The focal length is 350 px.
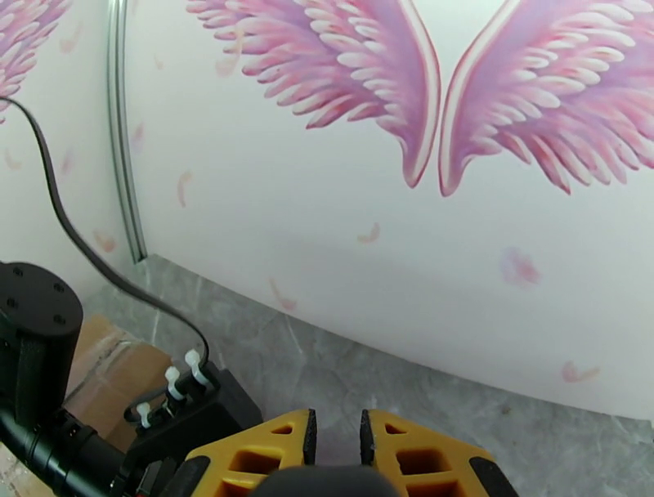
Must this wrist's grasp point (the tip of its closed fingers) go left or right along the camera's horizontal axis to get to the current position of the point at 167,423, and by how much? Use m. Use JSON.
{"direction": "left", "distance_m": 0.082}

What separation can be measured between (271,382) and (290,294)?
15.2cm

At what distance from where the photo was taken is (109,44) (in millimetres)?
459

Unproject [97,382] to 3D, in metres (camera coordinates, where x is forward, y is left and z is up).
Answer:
(0.233, 0.217, -0.119)

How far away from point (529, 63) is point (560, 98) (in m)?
0.05

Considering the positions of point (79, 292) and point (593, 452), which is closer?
point (593, 452)

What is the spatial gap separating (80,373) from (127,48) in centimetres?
59.9

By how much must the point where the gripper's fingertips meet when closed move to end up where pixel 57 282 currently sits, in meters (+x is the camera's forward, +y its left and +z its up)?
(0.037, 0.144, 0.032)

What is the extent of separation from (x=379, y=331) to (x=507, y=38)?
0.43 m

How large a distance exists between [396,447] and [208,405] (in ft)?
0.29

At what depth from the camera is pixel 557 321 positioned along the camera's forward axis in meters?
0.38

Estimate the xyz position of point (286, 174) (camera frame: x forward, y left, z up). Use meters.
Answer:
(0.463, 0.070, 0.102)

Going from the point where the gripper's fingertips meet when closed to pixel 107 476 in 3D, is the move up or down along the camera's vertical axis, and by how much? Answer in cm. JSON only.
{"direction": "down", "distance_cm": 7.1}

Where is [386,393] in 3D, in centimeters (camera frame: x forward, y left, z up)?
(45.1, -6.8, -20.1)

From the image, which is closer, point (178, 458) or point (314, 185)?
point (178, 458)

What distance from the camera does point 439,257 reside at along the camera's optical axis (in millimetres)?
417

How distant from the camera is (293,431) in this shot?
0.245 ft

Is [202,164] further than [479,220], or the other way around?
[202,164]

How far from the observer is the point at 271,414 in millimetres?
408

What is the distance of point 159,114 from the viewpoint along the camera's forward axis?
0.52 meters

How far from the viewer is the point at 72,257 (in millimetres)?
545

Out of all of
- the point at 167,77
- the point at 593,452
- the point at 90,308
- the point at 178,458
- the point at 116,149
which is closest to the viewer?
the point at 178,458

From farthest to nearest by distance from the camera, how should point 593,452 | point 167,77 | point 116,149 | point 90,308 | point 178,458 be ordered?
point 116,149 > point 90,308 > point 167,77 > point 593,452 > point 178,458

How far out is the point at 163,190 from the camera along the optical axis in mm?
595

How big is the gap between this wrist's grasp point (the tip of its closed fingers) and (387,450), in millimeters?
25

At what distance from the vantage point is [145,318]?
0.53 meters

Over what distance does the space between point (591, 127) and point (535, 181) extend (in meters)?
0.10
